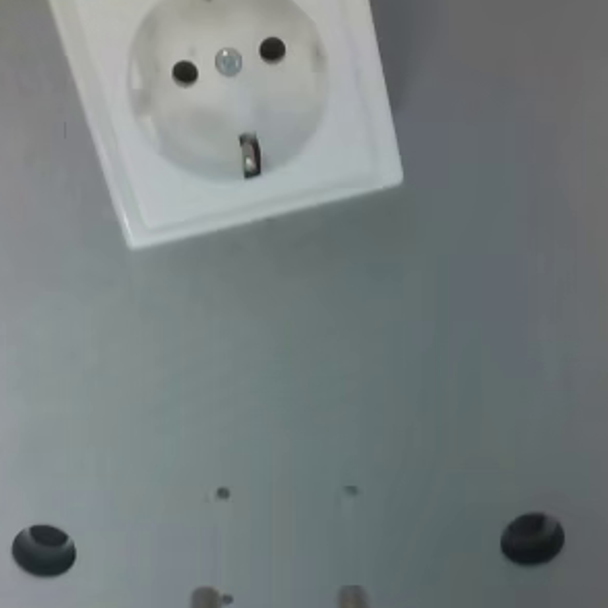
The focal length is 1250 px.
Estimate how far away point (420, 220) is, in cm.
31.7
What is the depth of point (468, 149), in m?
0.309
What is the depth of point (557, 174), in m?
0.312
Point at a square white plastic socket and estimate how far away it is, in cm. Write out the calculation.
Pixel: (220, 42)
Edge pixels: (78, 90), (371, 23)
Apparent span = √((371 − 78)² + (90 − 23)²) = 301 px
Physical span ≈ 5.9 cm
Distance = focal length × physical span ÷ apparent span = 1250 × 5.9 ÷ 301 = 24.5 cm
